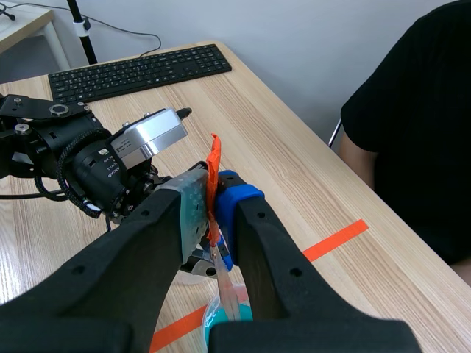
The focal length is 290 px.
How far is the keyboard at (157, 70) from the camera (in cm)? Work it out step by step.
Actual span ≈ 41.7 cm
Edge pixels: (51, 91), (224, 58)
Span in pixels = √((224 − 51)² + (91 − 58)²) = 176 px
Depth = focal length × actual span ÷ span in pixels = 290 × 41.7 ÷ 176 = 68.7 cm
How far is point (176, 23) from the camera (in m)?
0.832
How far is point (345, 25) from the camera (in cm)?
74.8
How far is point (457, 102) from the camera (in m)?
0.432
